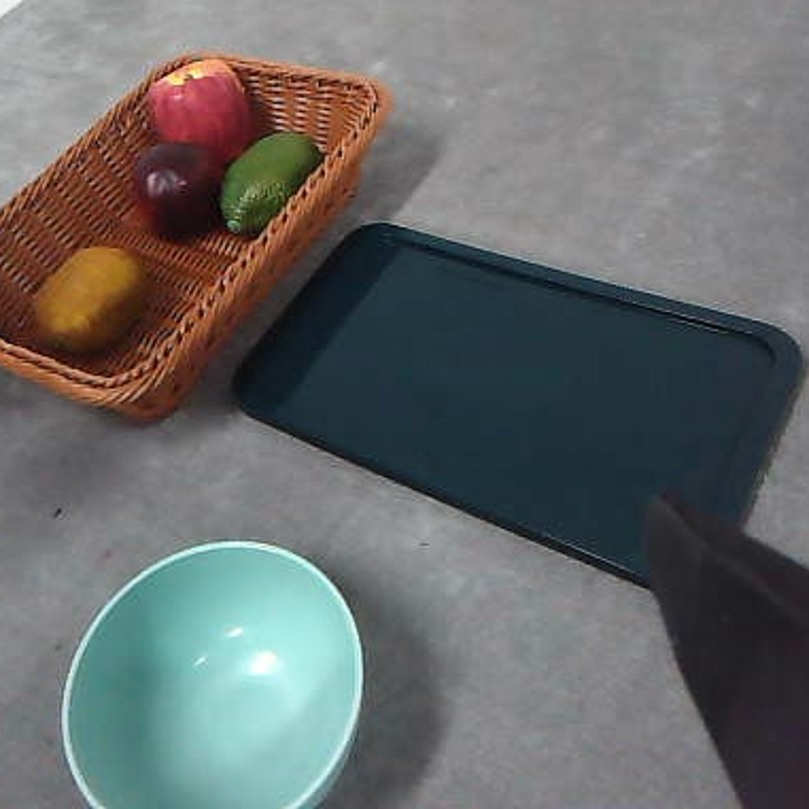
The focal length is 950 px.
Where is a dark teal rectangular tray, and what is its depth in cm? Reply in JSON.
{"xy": [538, 396], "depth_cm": 50.0}
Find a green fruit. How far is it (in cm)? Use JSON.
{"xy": [279, 162], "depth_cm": 59.4}
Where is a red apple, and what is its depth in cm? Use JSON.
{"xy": [198, 102], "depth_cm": 63.9}
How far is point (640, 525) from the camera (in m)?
0.438
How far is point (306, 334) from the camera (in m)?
0.565
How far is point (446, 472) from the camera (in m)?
0.479
